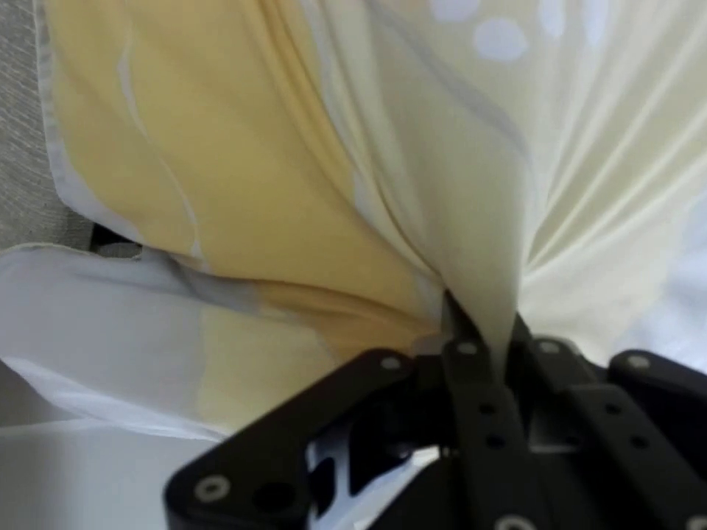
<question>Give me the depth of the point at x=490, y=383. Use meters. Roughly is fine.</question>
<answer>0.11</answer>
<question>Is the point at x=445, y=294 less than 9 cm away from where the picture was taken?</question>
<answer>No.</answer>
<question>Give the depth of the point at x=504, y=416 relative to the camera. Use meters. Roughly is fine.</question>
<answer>0.09</answer>
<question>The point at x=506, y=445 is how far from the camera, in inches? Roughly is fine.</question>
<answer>3</answer>
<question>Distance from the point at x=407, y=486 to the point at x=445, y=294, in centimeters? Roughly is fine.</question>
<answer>8</answer>
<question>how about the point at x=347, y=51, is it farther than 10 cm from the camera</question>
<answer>Yes.</answer>
